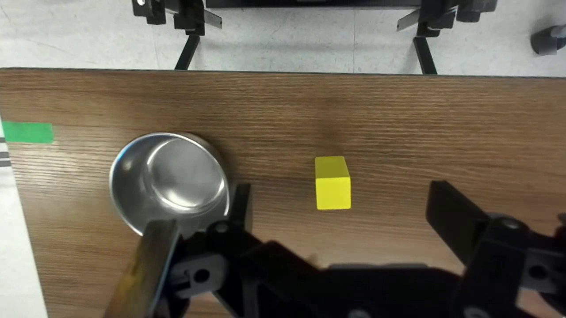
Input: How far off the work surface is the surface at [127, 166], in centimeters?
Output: 2.8
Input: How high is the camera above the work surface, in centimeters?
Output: 32.1
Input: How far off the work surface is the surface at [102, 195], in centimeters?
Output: 0.0
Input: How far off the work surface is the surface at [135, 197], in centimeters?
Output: 2.5
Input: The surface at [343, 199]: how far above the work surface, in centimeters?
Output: 6.3
